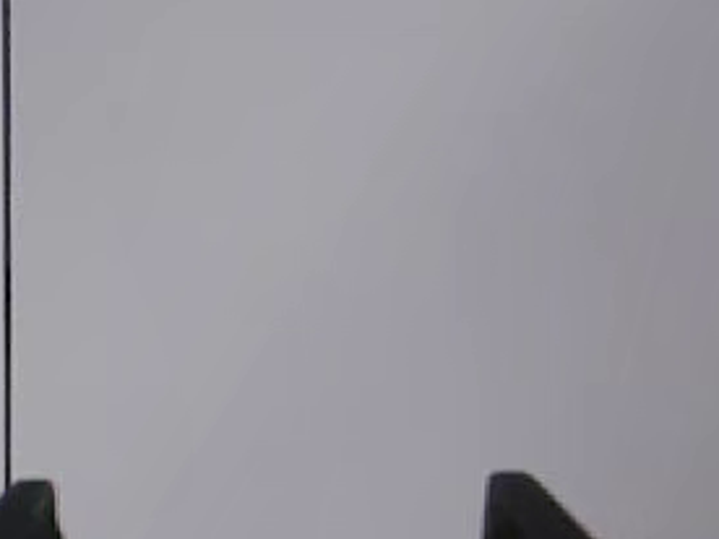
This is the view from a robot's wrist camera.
[request] What depth would a depth sensor at the camera report for the spot at (24, 6)?
[reply] 54.8 cm
[request] I want to know how far the wall panels seen at (431, 113) is from the camera.
[reply] 58.2 cm
[request] What's the z-distance of the spot at (56, 233) from the camera?
[reply] 58.7 cm
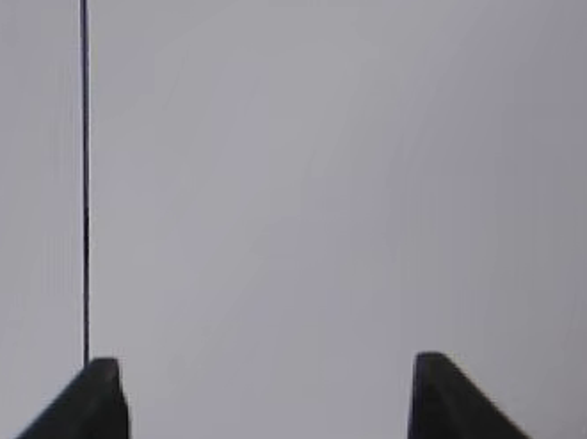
[request] What depth would a depth sensor at the camera report for the spot at (178, 171)?
[reply] 59.0 cm
[request] I want to know how far the spot at (36, 77) is from the camera.
[reply] 56.1 cm
[request] What's the z-distance of the wall seen at (324, 107) from the camera?
[reply] 57.8 cm
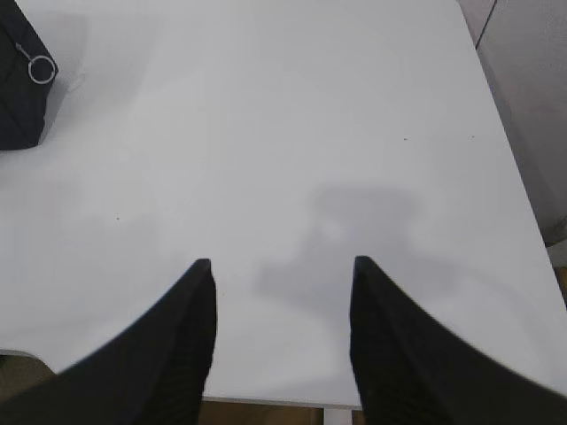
[request] What depth would a depth sensor at the camera report for the lunch bag seen at (18, 88)?
[reply] 43.1 cm
[request] I want to know how far the spot at (539, 138) is from the camera.
[reply] 83.3 cm
[request] What's the z-distance of the spot at (280, 27) from the camera?
[reply] 60.2 cm
